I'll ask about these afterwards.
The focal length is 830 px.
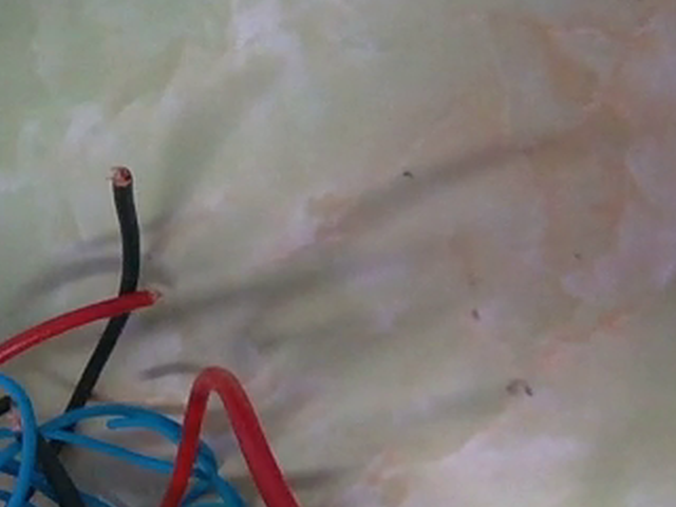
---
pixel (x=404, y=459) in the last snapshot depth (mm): 146
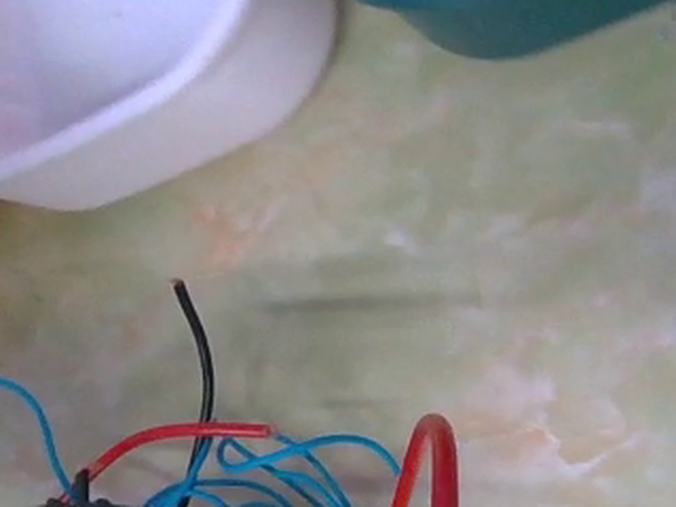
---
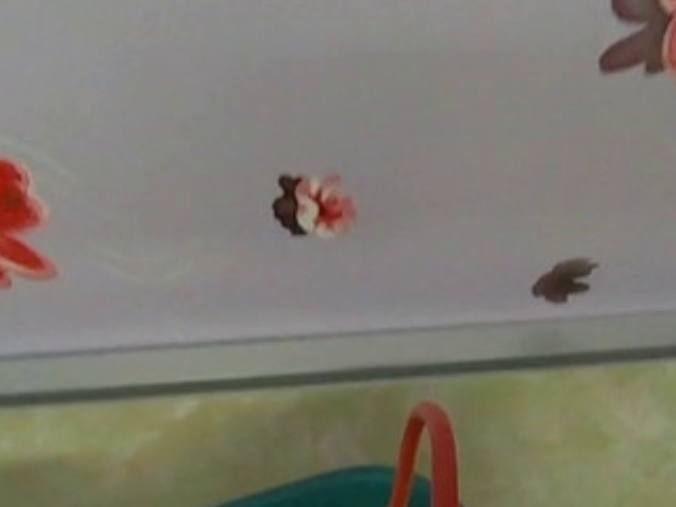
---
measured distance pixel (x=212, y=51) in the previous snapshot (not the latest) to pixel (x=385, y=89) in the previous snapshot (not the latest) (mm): 68
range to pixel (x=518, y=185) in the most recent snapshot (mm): 370
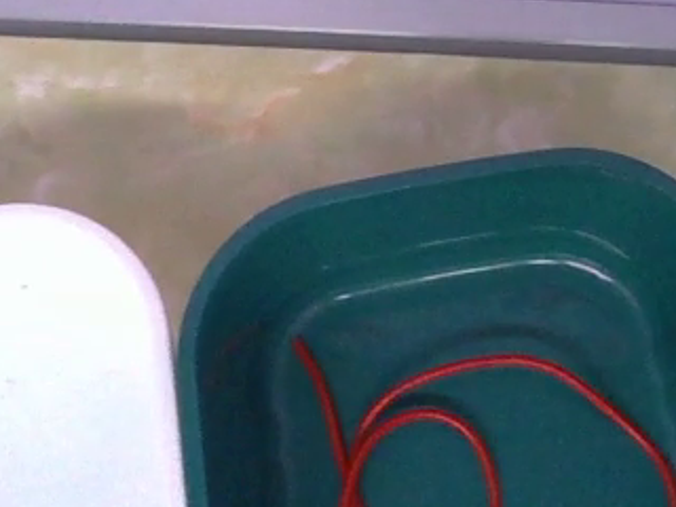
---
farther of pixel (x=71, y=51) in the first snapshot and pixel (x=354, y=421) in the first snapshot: pixel (x=71, y=51) in the first snapshot
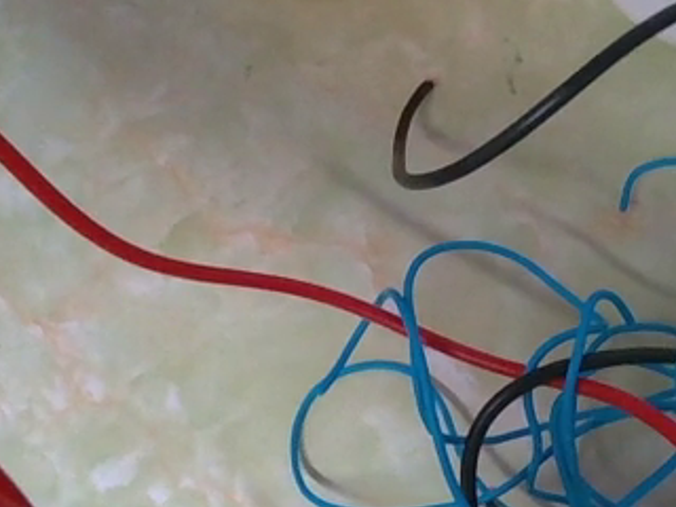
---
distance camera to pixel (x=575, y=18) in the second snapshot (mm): 217
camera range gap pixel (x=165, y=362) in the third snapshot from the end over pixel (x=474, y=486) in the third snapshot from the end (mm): 67
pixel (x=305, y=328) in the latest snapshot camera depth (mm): 220
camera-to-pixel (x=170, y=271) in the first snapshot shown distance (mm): 171
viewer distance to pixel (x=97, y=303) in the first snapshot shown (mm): 173
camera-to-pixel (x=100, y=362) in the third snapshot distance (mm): 465
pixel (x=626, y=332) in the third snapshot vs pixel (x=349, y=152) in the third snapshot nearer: pixel (x=349, y=152) in the third snapshot
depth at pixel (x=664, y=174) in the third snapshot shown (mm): 365
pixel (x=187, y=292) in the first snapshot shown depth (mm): 169
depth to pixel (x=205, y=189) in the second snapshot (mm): 299
